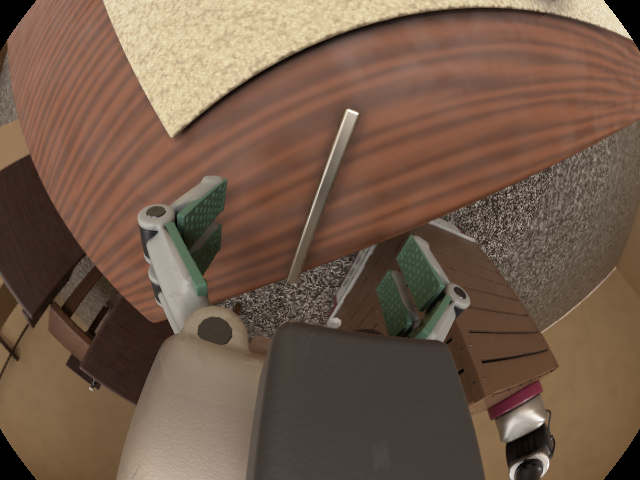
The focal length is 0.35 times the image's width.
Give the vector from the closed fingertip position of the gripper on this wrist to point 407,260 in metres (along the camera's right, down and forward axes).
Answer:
(0.058, 0.011, -0.009)

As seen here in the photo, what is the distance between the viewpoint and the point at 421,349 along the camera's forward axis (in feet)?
0.099

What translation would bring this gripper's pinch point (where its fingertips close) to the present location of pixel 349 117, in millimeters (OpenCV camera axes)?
(23, -75, -15)

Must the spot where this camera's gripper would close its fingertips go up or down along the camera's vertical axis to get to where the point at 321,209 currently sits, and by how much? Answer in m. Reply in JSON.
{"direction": "up", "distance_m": 0.022}

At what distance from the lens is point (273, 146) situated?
0.454 feet

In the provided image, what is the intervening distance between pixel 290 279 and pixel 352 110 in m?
0.143

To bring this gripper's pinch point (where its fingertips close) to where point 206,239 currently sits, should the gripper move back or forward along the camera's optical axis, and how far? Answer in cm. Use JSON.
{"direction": "back", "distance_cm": 2.3}

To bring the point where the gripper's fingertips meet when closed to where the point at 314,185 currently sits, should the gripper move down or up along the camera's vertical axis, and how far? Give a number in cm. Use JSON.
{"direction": "up", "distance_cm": 3.9}

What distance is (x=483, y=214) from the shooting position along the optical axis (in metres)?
0.995

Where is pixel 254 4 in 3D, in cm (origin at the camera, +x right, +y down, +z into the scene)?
(-3.9, -14.0, 7.5)

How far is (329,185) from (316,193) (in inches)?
0.42

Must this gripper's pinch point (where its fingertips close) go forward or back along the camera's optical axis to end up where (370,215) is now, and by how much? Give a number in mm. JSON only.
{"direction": "forward", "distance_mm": 31}

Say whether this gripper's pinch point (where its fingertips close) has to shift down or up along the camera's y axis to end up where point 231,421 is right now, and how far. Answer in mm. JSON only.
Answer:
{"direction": "down", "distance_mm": 31}

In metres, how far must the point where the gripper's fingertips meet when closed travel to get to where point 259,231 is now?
0.059

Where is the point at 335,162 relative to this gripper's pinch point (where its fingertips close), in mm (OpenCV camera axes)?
(15, -51, 1)

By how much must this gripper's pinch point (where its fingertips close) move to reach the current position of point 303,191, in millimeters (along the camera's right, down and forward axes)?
(-7, -36, 21)

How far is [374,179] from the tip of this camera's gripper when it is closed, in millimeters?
64

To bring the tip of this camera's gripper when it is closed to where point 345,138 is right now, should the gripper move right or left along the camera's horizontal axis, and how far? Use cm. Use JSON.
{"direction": "right", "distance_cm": 2.1}

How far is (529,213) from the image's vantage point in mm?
974
